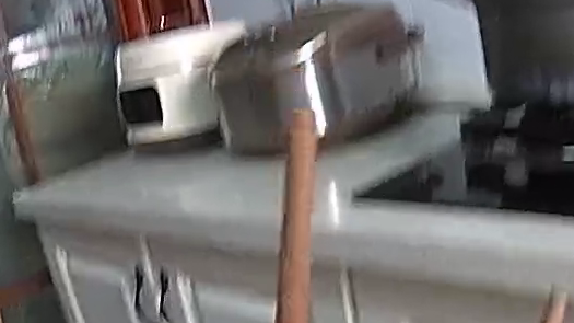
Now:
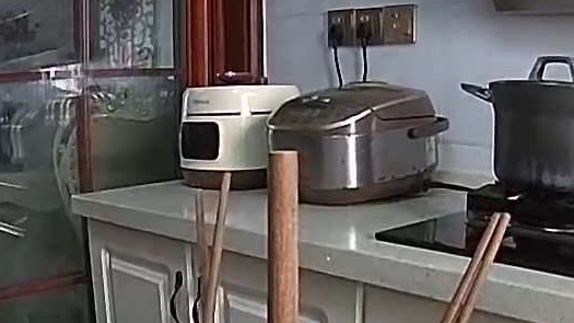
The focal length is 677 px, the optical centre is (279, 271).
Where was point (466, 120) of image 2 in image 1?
[443, 29]
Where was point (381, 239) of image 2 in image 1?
[365, 199]
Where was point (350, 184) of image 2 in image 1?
[317, 127]
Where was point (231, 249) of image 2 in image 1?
[191, 228]
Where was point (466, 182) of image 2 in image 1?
[454, 98]
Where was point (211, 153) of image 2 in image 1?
[156, 118]
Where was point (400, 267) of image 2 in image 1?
[387, 243]
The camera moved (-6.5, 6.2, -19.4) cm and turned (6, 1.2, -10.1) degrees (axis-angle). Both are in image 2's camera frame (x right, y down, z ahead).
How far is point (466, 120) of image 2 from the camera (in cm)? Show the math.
Same point in image 1: (443, 29)
Lens distortion: too large to triangulate
Estimated depth ≈ 137.4 cm
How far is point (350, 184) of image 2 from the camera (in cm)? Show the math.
Same point in image 1: (317, 127)
Lens distortion: small
Without the rotation = (317, 127) rotated by (-6, -1.2, 10.1) degrees = (320, 207)
Shift in x = 320 - 350 = -30 px
Pixels from centre = 320 - 279 = 41 px
Depth = (focal length · move right - pixels from centre · move ahead) / shift = (677 · (-6.5) - 41 · (-19.4)) / (-30) = (-4400.5 - (-795.4)) / (-30) = -3605.1 / (-30) = 120.2 cm
